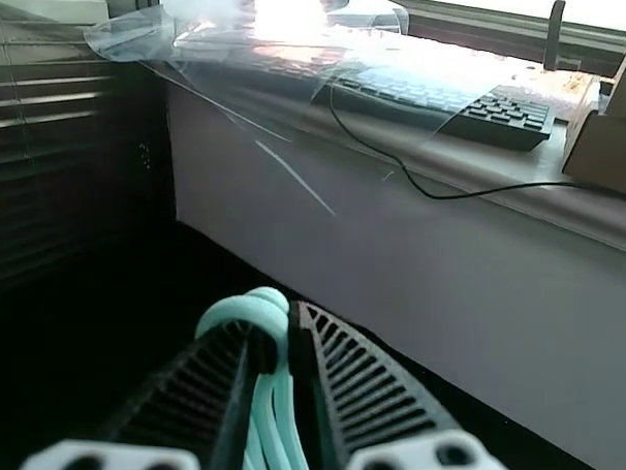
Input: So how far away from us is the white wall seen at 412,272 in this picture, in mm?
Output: 495 millimeters
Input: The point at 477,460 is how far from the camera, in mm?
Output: 76 millimeters
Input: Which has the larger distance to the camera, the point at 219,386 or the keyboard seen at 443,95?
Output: the keyboard seen at 443,95
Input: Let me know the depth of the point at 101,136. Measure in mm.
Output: 614 millimeters
